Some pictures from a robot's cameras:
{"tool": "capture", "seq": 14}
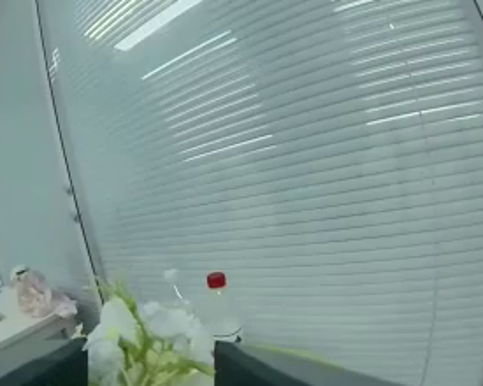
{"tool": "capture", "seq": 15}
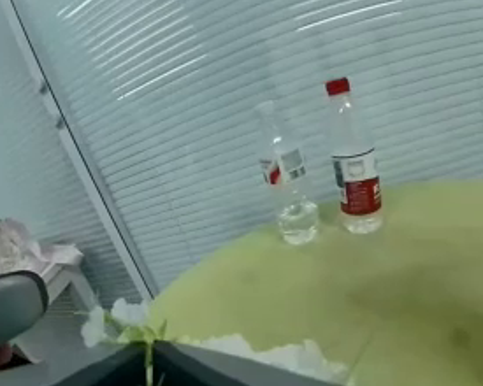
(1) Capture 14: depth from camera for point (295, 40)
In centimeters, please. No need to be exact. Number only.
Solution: 50
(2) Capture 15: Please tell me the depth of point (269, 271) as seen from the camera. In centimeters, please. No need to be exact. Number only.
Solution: 41
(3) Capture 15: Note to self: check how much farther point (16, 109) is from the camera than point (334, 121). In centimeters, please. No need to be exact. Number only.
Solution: 13
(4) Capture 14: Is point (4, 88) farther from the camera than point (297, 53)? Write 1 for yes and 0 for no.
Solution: 1
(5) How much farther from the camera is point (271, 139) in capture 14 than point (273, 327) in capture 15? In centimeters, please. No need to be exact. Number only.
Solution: 25
